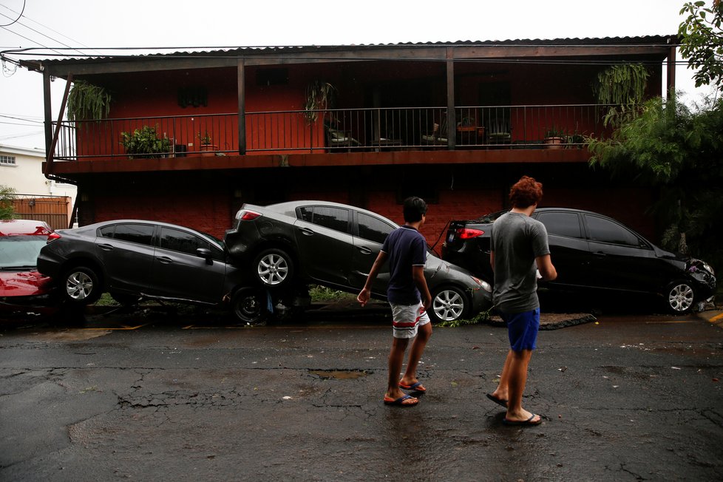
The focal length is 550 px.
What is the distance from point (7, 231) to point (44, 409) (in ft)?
22.5

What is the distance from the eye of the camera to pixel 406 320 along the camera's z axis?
172 inches

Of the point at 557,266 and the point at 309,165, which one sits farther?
the point at 309,165

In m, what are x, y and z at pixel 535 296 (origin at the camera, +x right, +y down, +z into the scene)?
(1.24, 0.40, 3.96)

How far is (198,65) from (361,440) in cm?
1100

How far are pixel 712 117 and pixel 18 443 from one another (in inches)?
435

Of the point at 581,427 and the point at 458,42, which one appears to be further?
the point at 458,42

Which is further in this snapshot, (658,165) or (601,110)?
(601,110)

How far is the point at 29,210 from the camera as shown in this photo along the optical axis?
2223 centimetres

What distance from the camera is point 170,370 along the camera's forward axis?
18.9ft

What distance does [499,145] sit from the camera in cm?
1227

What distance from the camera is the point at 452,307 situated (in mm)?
8391

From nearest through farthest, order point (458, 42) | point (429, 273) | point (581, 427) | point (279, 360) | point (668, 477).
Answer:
point (668, 477)
point (581, 427)
point (279, 360)
point (429, 273)
point (458, 42)

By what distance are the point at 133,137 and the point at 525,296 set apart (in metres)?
11.7

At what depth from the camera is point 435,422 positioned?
4.11 metres

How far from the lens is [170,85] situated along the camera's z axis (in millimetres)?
14664

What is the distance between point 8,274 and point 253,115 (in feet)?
23.6

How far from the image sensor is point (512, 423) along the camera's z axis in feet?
13.1

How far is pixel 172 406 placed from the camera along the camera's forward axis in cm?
454

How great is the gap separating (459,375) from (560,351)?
1.75 metres

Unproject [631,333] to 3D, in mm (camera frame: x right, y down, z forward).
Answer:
(3687, 1266, 7559)

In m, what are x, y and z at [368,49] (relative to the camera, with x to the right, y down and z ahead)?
(0.16, -4.27, 12.33)

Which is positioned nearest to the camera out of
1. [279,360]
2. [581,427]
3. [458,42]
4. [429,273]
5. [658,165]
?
[581,427]
